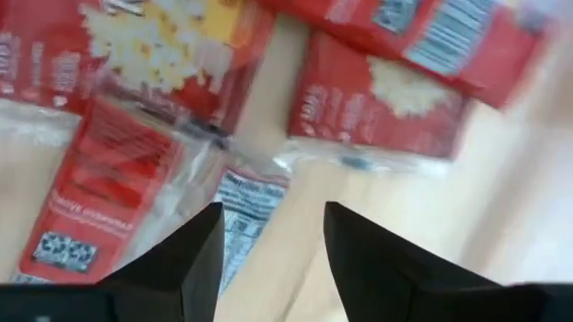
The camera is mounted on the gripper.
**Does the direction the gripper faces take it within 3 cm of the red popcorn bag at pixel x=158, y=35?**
no

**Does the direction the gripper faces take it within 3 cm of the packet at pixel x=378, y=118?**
no

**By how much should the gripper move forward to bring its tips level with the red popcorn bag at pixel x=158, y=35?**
About 4.4 cm.

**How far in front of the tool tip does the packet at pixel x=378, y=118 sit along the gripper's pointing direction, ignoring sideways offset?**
Roughly 6.5 cm.

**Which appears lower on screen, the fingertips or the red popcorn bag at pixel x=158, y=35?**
The fingertips.

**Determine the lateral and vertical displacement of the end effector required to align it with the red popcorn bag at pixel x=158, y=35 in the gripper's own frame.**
Left by 4.6 cm; up by 5.5 cm.

